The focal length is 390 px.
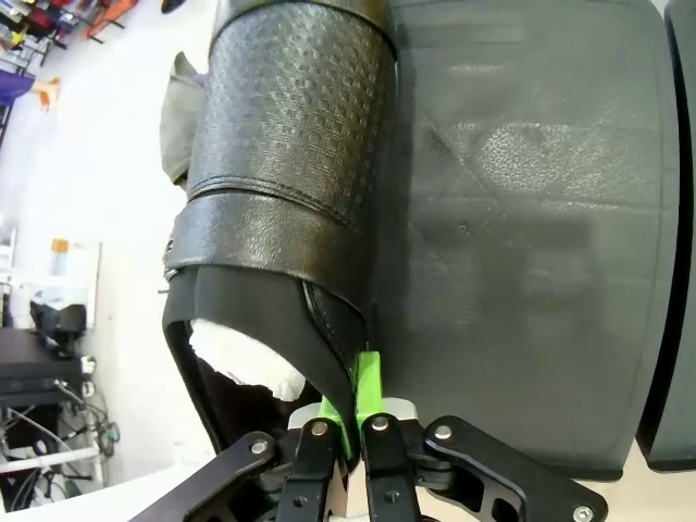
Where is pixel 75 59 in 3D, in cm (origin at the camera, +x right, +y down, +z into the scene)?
(-255.1, -193.6, 267.0)

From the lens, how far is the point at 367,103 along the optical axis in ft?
0.42

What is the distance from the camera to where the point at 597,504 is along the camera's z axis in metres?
0.06

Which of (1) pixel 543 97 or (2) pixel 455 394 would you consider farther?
(2) pixel 455 394

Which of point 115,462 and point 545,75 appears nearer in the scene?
point 545,75

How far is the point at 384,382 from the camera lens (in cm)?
21.2

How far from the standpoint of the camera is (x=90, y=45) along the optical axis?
2.56 m

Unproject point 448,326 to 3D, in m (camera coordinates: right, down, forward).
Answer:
(0.049, 0.030, 0.191)

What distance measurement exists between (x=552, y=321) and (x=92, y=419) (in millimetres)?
2577

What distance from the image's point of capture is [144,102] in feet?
6.50

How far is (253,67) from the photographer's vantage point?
11.8 centimetres

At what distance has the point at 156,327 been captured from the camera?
1.73m

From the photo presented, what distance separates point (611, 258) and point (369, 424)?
5.21 inches

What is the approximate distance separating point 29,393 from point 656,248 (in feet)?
7.85

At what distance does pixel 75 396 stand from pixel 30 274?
72.7cm

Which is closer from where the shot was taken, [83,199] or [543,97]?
[543,97]

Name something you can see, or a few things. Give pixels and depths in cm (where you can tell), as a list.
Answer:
- black shoe (287,162)
- black stand (521,238): 16.9 cm

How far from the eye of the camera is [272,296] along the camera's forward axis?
10.3 cm
